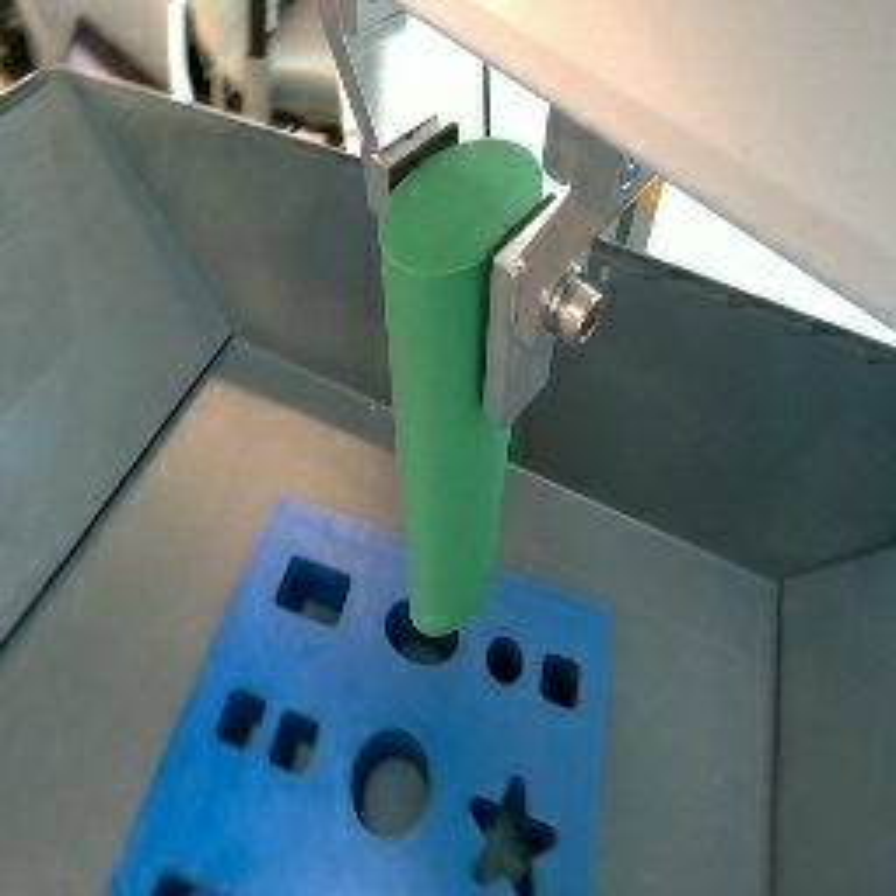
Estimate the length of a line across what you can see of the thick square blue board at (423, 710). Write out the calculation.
Actual size ≈ 23.7 cm
Opposite edges: (189, 695), (604, 722)
Size in pixels = √((604 − 189)² + (722 − 695)²) = 416 px
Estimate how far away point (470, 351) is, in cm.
13.1
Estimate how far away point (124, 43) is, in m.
0.725
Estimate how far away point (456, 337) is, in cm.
12.7
